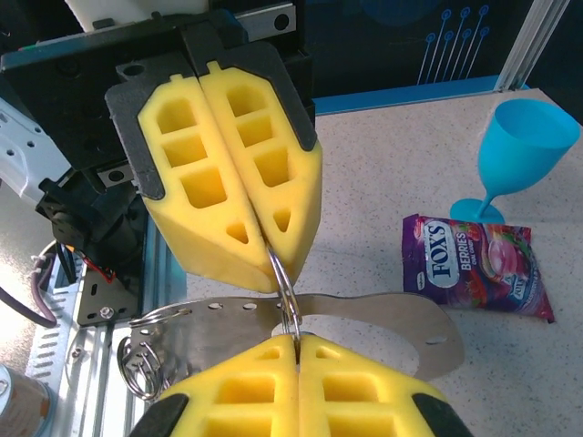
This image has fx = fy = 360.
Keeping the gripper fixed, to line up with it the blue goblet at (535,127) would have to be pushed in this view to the left.
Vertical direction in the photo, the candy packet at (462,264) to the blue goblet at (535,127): up.
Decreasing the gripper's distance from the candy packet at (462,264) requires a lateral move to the right.
